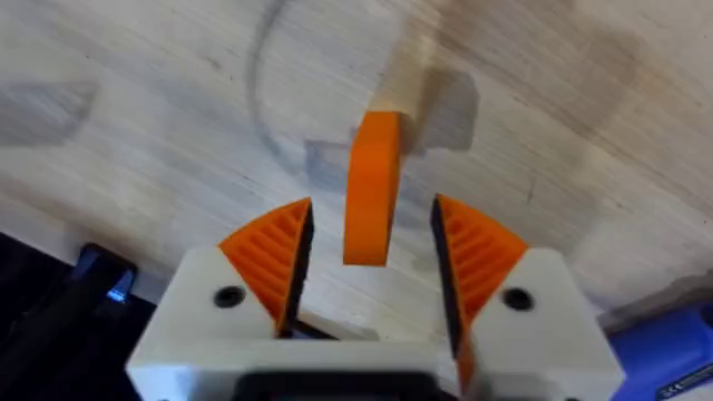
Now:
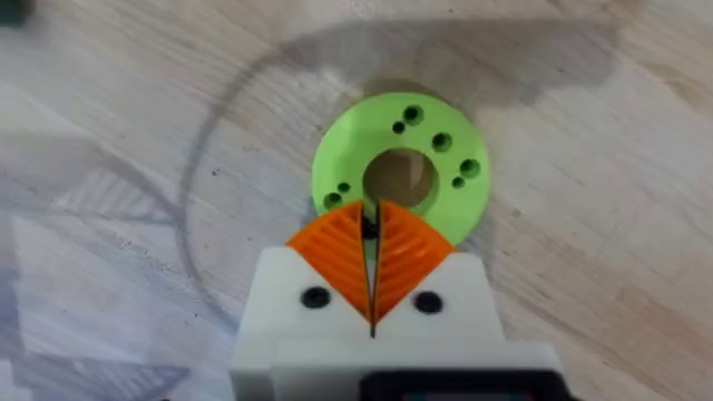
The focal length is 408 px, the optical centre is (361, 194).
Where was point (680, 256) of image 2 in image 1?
out of view
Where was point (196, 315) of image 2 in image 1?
[91, 59]
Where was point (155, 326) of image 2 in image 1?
[59, 73]
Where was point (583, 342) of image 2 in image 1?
[491, 73]
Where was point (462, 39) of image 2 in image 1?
out of view
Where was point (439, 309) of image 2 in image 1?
on the gripper
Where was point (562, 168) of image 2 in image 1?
out of view
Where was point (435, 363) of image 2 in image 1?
on the gripper
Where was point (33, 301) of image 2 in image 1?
out of view
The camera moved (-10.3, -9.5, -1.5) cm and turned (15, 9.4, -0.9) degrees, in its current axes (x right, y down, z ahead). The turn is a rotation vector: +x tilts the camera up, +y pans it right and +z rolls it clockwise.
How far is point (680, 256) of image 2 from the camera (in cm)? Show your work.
Match in image 1: out of view, so can't triangulate
Depth by eye ≈ 23.3 cm
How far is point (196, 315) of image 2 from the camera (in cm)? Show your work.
Match in image 1: (91, 59)
Lens distortion: small
Without the rotation = (91, 59) rotated by (-15, -9.4, 0.9) degrees = (3, 156)
Parallax in x = 3 - 196 = -193 px
Pixels from centre = 3 - 361 = -358 px
Depth = (focal length · move right - pixels from centre · move ahead) / parallax = (408 · (-10.3) - (-358) · (-1.5)) / (-193) = (-4202.4 - 537) / (-193) = -4739.4 / (-193) = 24.6 cm
